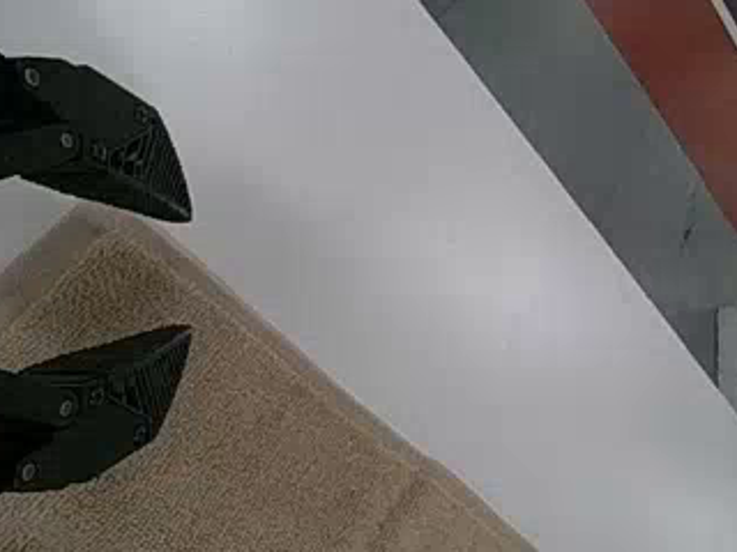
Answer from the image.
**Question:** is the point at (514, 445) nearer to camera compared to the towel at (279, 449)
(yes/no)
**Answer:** No

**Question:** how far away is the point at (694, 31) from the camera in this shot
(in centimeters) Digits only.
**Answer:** 222.7

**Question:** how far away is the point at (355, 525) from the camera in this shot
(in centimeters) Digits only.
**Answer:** 25.2

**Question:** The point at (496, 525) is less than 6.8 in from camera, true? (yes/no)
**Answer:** No

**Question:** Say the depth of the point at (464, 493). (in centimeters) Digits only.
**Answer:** 28.6

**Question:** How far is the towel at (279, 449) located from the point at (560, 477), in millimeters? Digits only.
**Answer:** 194

